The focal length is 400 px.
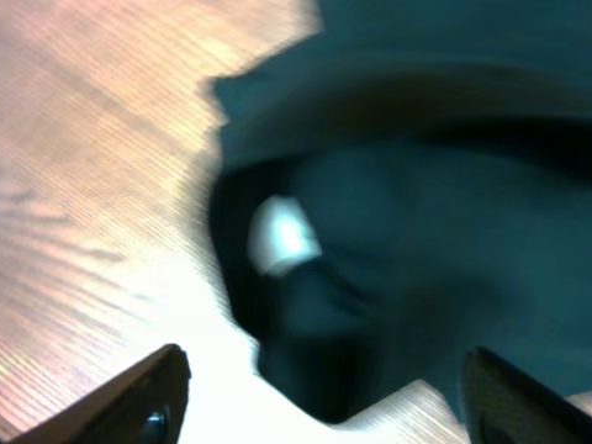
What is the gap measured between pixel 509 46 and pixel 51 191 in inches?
11.68

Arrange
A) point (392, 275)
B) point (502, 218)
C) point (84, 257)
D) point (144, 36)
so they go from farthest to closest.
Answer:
point (84, 257) → point (144, 36) → point (392, 275) → point (502, 218)

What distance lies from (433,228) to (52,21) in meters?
0.270

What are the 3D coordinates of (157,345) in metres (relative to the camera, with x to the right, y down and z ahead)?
(-0.094, 0.085, 0.280)

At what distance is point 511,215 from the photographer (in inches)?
7.96

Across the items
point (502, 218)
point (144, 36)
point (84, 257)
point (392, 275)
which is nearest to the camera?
point (502, 218)

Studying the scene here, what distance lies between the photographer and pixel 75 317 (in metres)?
0.296

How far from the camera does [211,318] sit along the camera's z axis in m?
0.264

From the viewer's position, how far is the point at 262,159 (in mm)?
236

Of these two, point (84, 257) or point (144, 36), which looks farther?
point (84, 257)

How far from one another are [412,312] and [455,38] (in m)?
0.148

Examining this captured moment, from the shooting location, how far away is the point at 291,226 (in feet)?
0.782

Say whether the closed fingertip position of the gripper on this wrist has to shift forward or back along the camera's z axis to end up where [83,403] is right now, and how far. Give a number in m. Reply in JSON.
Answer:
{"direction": "back", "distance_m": 0.028}

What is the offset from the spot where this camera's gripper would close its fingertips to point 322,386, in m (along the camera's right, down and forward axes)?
(0.010, 0.068, 0.153)

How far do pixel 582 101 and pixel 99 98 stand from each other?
0.276 meters

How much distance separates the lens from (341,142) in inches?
8.72

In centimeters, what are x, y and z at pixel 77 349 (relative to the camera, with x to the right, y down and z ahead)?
(-15.9, 9.3, 30.1)

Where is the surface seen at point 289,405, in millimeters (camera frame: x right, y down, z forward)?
(-4, 118, 258)

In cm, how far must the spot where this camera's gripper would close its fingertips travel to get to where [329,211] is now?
14.1

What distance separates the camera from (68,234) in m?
0.286

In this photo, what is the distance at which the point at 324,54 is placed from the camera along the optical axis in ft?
0.707

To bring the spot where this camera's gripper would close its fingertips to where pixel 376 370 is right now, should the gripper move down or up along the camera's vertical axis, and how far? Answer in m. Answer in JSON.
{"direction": "down", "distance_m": 0.054}

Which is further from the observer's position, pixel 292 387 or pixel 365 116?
pixel 292 387

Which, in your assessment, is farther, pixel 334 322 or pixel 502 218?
pixel 334 322

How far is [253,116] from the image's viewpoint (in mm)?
233

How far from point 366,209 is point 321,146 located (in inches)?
1.72

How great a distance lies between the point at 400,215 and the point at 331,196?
0.040m
